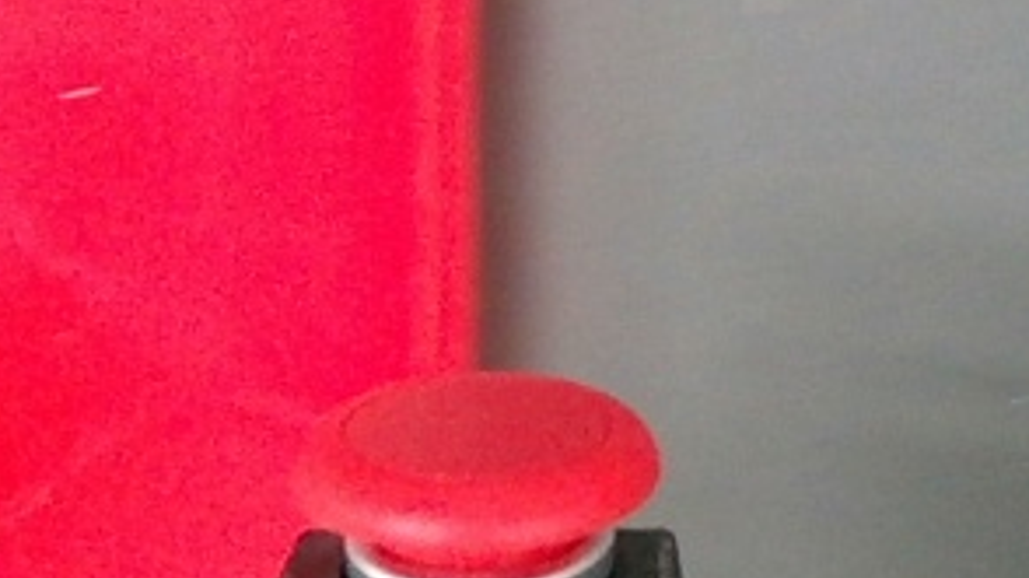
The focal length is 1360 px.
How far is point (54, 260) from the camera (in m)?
0.391
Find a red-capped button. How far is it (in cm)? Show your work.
Location: (474, 481)
Endpoints: (302, 479), (656, 479)
Size in pixels = 656 - 302 = 354 px
Physical size ≈ 3.7 cm
Depth = focal length × physical size / size in pixels = 1360 × 3.7 / 354 = 14.2 cm
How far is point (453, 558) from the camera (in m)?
0.136
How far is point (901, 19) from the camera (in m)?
0.321
